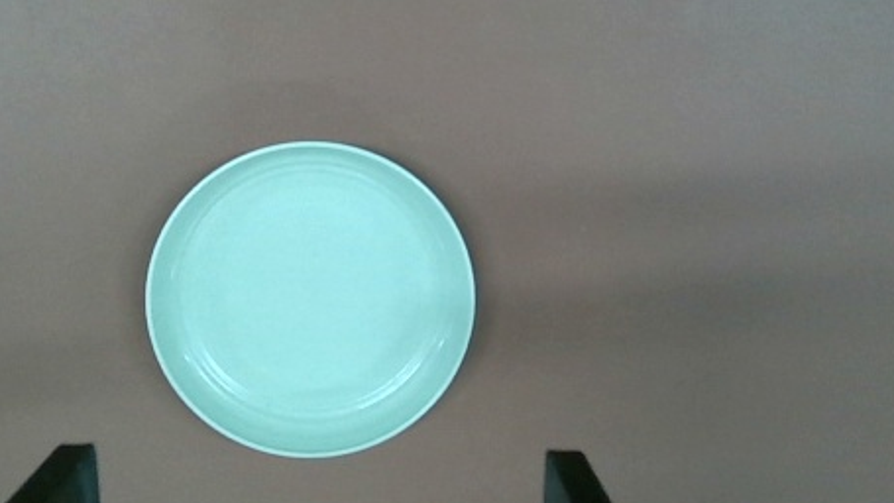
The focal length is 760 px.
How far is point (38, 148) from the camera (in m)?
0.46
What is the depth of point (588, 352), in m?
0.49
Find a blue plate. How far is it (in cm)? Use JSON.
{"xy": [309, 276], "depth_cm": 47.8}
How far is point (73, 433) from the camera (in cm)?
49.1
